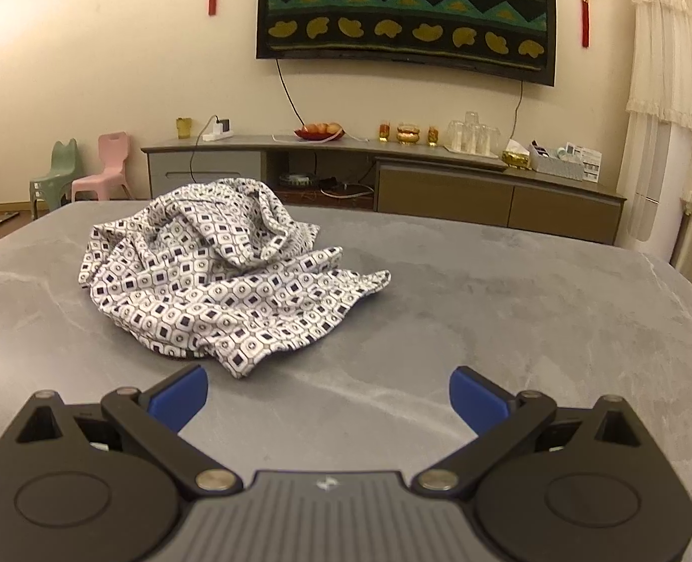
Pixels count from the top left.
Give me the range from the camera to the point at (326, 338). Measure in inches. 11.9
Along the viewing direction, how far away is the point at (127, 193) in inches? 76.8
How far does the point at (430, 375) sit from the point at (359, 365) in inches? 2.1
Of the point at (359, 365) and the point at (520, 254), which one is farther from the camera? point at (520, 254)
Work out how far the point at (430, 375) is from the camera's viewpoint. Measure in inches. 10.6
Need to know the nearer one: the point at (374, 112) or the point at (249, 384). point at (249, 384)
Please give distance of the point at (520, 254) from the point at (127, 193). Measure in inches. 86.3
